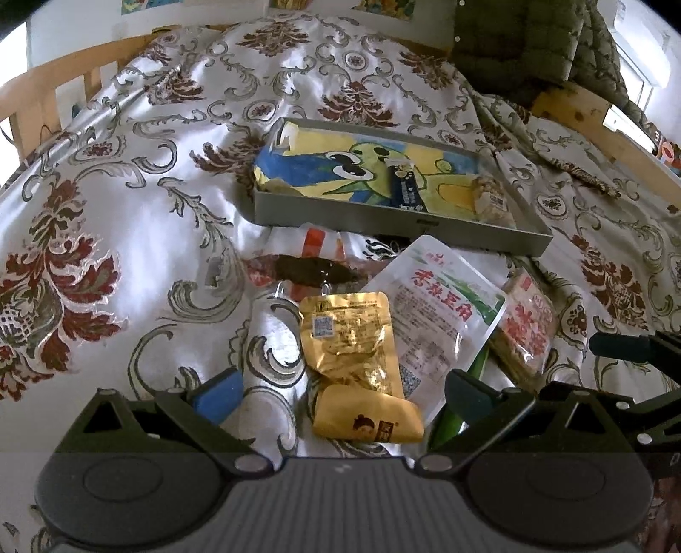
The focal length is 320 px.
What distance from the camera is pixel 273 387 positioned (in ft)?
0.538

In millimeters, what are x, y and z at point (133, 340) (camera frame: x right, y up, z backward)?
(-133, -29, -166)

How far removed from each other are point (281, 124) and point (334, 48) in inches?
13.96

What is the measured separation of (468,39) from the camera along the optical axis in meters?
0.679

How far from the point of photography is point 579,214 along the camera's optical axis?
42.2 centimetres

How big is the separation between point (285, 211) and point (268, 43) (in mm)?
556

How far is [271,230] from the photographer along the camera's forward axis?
0.937 feet

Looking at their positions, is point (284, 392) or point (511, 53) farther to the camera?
point (511, 53)

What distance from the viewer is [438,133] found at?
567 millimetres

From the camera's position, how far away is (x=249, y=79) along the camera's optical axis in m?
0.484

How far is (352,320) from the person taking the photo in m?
0.209

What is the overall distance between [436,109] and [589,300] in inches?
21.64

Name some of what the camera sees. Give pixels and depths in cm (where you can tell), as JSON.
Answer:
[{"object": "floral satin bedspread", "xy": [127, 212], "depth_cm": 19.8}, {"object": "dark brown snack", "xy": [315, 272], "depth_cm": 23.3}, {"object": "dark blue stick packet", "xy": [406, 187], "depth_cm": 37.6}, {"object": "green quilted jacket", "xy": [531, 38]}, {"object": "rice cracker bar", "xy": [493, 199], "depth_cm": 35.9}, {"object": "grey tray", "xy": [383, 223], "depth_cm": 30.1}]

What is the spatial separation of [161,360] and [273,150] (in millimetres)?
312

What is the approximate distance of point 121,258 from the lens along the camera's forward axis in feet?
0.608

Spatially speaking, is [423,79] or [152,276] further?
[423,79]

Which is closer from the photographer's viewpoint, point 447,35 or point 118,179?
point 118,179

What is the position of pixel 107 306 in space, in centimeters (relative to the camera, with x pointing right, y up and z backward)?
(-16.1, -0.8, -17.1)
